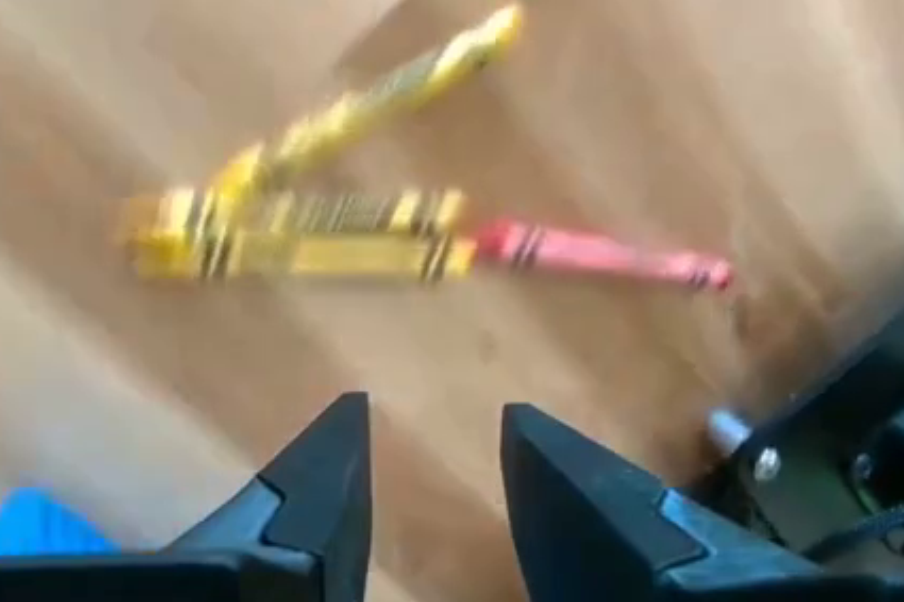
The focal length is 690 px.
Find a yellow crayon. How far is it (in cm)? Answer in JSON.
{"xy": [264, 166], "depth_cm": 18.6}
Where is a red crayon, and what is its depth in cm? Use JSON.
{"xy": [526, 245], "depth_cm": 21.1}
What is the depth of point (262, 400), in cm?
21.1
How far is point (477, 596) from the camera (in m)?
0.260
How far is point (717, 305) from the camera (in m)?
0.235
